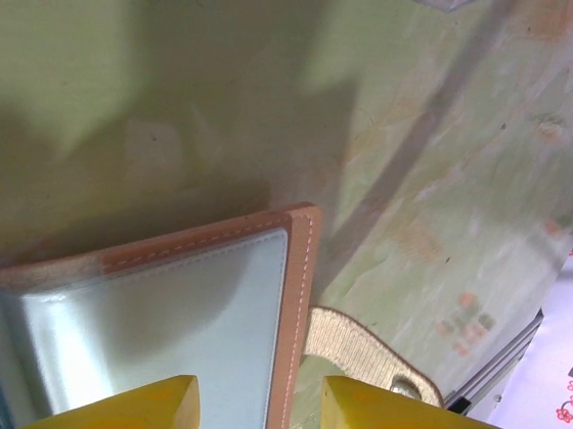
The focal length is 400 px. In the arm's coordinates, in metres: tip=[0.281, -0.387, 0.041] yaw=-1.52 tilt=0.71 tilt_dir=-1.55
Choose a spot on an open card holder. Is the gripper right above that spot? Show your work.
Open card holder: at (184, 307)
Where the gripper would land: (230, 343)
Error right in the image ~ -0.010 m
Error up in the image ~ 0.016 m
Image right, in the arm's axes = (cos(yaw), sin(yaw)) = (cos(-1.52), sin(-1.52)) = (0.051, -0.999)
Image up, in the arm's axes = (-sin(yaw), cos(yaw)) = (0.999, 0.051)
Move = error right * image right + error up * image up = -0.010 * (0.051, -0.999) + 0.016 * (0.999, 0.051) = (0.015, 0.011) m
New position = tip + move = (0.281, -0.387) + (0.015, 0.011) = (0.296, -0.376) m
Length of the move = sqrt(0.015**2 + 0.011**2) = 0.019 m
Lined up (within 0.02 m)? 0.019 < 0.02, so yes
